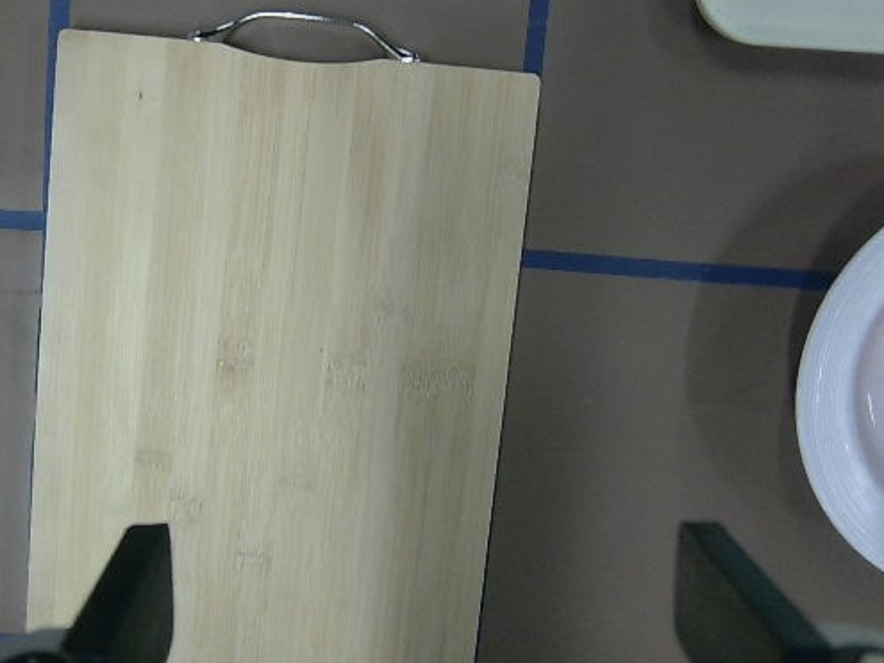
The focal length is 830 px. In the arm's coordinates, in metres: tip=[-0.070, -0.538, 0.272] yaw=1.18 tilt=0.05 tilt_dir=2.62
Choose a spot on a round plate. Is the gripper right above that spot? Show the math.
Round plate: pixel (858, 379)
Going straight down, the gripper lands at: (378, 327)
Error right in the image: about 0.241 m
Error up in the image: about -0.029 m
Image right, in the arm's axes = (cos(yaw), sin(yaw)) = (cos(1.18), sin(1.18)) = (0.381, 0.925)
Image up, in the arm's axes = (-sin(yaw), cos(yaw)) = (-0.925, 0.381)
Move = error right * image right + error up * image up = 0.241 * (0.381, 0.925) + (-0.029) * (-0.925, 0.381) = (0.119, 0.212) m
Target = tip + move = (-0.070, -0.538) + (0.119, 0.212) = (0.049, -0.326) m
Length of the move = sqrt(0.119^2 + 0.212^2) = 0.243 m
Lined up (within 0.02 m)? 0.243 >= 0.02, so no
